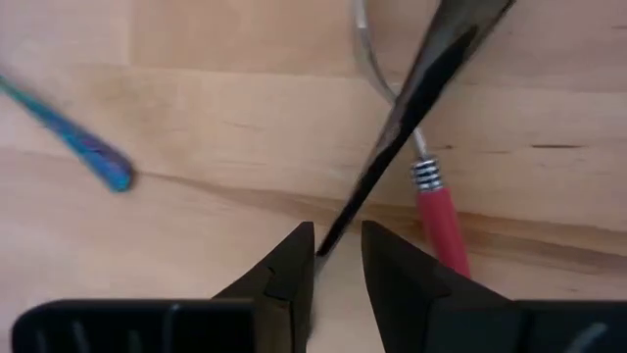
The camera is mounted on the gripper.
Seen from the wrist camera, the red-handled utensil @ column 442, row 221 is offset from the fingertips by 3.1 cm to the right.
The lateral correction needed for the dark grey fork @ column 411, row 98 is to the right.
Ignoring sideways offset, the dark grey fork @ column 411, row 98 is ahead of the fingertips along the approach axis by 0.7 cm.
